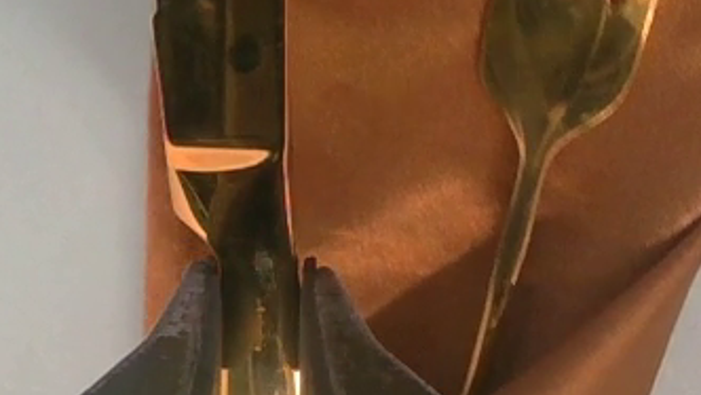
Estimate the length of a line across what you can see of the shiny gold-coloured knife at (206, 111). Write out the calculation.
Physical span ≈ 1.7 cm
Edges: (163, 113), (283, 109)
Apparent span = √((283 - 163)² + (113 - 109)²) = 120 px
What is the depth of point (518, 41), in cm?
14.1
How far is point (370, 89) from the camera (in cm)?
14.8
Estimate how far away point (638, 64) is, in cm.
13.8
